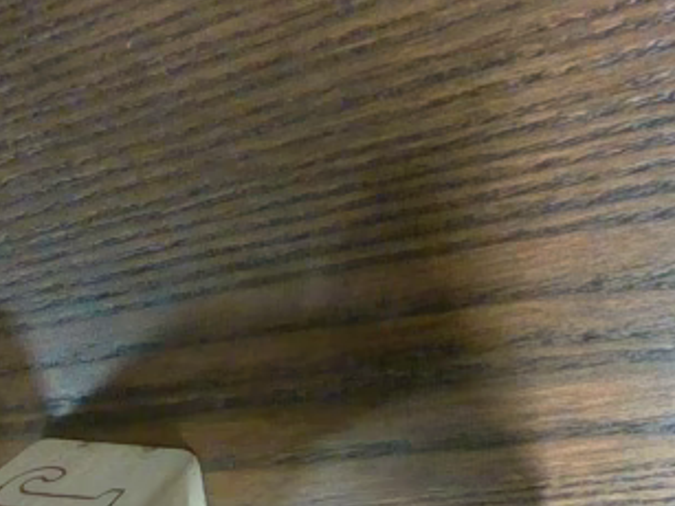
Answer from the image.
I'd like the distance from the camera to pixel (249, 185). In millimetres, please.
97 mm
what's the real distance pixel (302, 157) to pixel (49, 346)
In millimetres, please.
52 mm
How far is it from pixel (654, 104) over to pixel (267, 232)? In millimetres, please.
51 mm
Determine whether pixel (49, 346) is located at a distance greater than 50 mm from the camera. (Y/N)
Y
